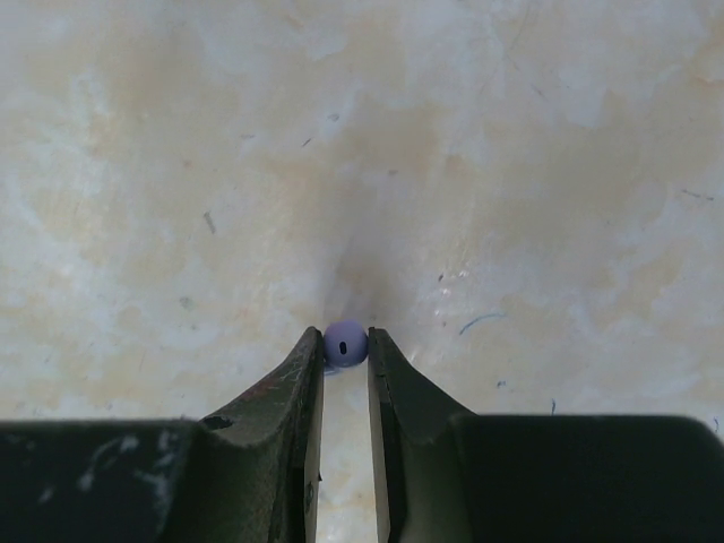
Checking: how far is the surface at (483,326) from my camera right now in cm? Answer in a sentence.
The range from the camera to the surface at (483,326) is 16 cm.
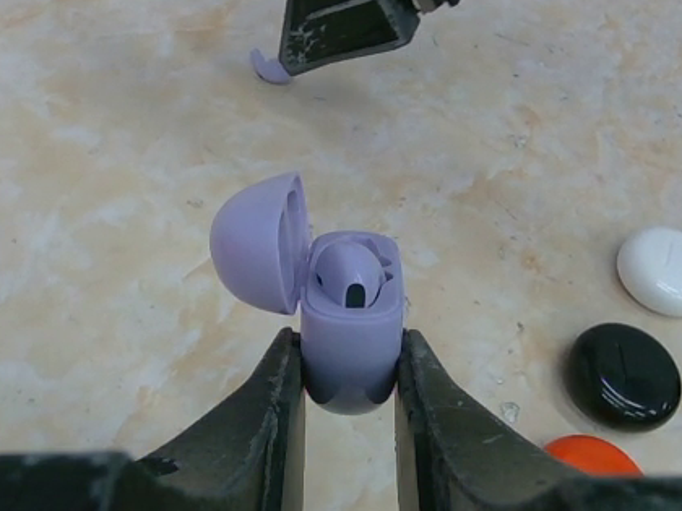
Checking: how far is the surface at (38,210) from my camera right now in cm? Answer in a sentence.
The range from the camera to the surface at (38,210) is 30 cm.
